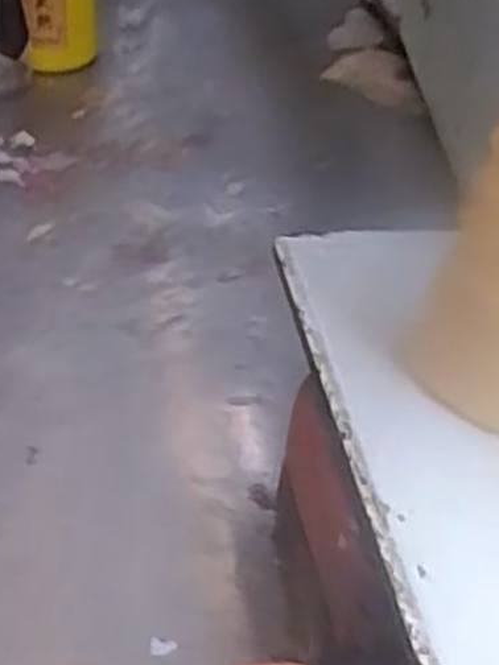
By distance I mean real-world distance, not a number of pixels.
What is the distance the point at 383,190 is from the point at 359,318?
0.351 meters

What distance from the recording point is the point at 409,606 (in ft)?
1.083

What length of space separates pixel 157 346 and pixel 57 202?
16.1 cm

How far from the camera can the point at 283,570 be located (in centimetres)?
48.6

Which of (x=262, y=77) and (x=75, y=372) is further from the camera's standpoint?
(x=262, y=77)

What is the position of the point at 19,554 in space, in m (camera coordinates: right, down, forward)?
(-0.115, 0.111, 0.472)

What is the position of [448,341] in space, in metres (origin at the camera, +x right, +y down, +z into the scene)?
(0.081, 0.004, 0.410)

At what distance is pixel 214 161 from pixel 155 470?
32.7 cm

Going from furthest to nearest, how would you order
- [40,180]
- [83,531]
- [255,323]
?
[40,180]
[255,323]
[83,531]

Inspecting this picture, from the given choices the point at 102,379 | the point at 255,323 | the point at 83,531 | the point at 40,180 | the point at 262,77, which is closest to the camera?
the point at 83,531

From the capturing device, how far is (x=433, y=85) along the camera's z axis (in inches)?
33.23

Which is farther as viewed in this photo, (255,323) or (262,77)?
(262,77)

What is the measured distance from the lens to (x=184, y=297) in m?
0.657

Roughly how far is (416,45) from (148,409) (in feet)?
1.550

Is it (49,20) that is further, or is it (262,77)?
(262,77)

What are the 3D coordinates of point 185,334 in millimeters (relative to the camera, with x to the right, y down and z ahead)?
(-42, 2, 633)

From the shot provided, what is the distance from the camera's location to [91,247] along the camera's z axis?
681 millimetres

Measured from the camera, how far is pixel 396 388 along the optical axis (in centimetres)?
41.8

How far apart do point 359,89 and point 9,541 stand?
581 mm

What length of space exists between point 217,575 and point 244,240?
29.1cm

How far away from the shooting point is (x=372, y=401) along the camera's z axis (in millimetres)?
411

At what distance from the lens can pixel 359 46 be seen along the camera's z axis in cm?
97.3

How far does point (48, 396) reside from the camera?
567mm
